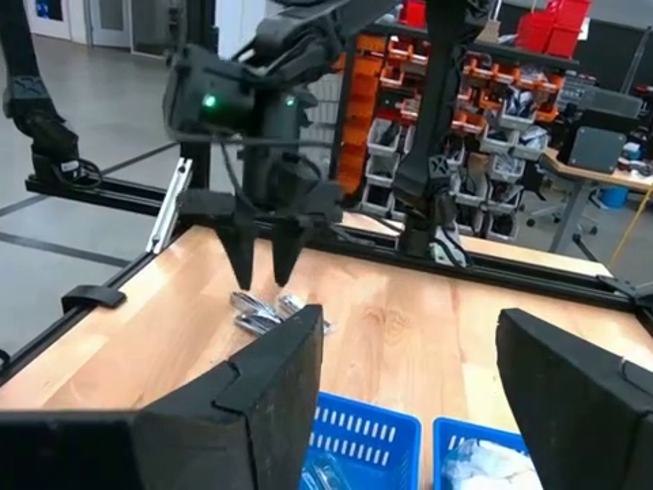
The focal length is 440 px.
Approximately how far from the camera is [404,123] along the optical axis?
2252 mm

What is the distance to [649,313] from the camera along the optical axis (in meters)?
0.624

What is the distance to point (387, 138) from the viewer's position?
2302 mm

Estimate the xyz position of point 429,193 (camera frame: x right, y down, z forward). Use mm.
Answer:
(152, -75, 637)

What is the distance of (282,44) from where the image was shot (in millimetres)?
409

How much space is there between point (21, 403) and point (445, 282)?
20.68 inches

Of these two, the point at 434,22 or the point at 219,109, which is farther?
the point at 434,22

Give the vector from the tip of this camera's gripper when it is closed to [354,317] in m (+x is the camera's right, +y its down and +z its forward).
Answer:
(0.016, 0.073, 0.444)

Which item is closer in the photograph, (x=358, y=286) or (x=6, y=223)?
(x=358, y=286)

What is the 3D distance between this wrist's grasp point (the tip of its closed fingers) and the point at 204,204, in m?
0.315

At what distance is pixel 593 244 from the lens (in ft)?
9.785

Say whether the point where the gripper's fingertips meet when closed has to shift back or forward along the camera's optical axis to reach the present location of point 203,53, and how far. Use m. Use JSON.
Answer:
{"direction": "forward", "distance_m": 0.278}

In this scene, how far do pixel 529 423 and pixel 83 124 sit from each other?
13.683 ft

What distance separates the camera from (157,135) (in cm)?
364.3

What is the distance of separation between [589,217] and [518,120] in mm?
2073

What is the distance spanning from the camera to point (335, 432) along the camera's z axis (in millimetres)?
359

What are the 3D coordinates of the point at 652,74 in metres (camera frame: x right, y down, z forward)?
(2.807, -1.474, 3.527)

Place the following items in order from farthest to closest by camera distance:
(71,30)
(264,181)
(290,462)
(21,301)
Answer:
(71,30)
(21,301)
(264,181)
(290,462)

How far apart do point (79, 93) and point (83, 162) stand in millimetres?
4378

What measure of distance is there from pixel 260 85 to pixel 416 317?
341mm

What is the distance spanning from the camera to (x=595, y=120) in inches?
74.96

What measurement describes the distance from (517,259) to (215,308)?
1.692ft

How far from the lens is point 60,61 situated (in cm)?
545.0

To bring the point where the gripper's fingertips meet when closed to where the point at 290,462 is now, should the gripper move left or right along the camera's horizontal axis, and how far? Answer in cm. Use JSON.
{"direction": "left", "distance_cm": 2.6}

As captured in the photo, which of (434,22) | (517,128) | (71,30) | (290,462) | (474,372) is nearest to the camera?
(290,462)

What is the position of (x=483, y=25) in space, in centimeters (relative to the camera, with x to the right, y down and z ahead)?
(20.2, -28.2, 54.5)

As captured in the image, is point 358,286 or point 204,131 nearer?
point 204,131
